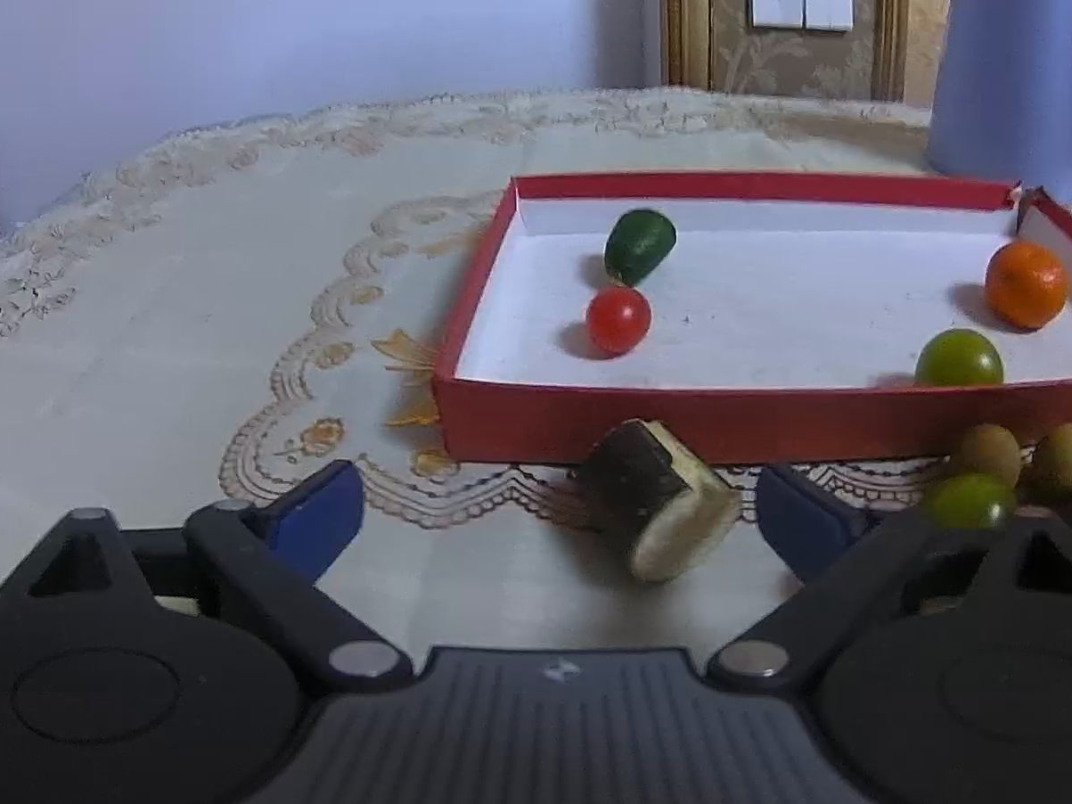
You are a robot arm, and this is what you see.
### In the image, is the blue kettle up or down from the orange at (x=1026, y=280)?
1. up 2. down
1

### Measured against the orange at (x=1026, y=280), does the cherry tomato at (x=620, y=316) sit left or right in the frame?
1. right 2. left
2

### For reaching the cherry tomato at (x=620, y=316), does the blue kettle go up or down in the picture?
1. up 2. down
2

### If the robot picked up the cherry tomato at (x=620, y=316), which horizontal direction would it need to carry it to reach the blue kettle?
1. left 2. right
2

### Is the width of the cherry tomato at (x=620, y=316) smaller than 65 mm?
1. Yes 2. No
1

### The cherry tomato at (x=620, y=316) is where the blue kettle needs to go. Does it have to move closer to the camera or farther from the camera?
1. farther 2. closer
2

